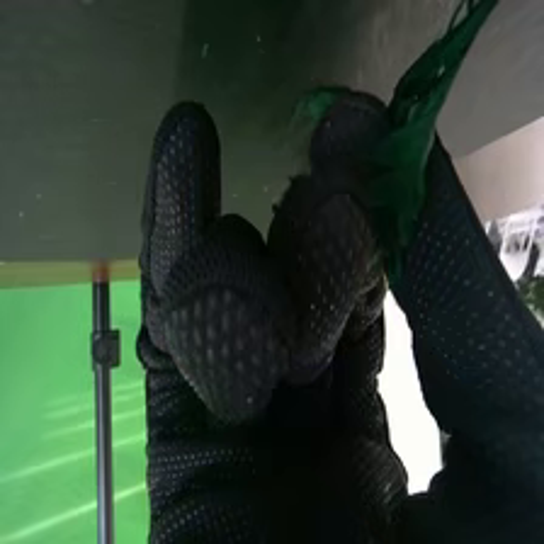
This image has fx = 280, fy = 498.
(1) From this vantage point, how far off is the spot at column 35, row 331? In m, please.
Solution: 0.963 metres
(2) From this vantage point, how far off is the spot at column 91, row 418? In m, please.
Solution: 1.031 metres
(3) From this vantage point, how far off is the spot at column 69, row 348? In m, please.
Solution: 1.011 metres
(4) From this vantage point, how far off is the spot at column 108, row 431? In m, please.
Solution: 0.391 metres
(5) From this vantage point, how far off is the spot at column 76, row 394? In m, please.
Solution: 1.012 metres
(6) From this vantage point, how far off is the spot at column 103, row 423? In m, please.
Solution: 0.387 metres
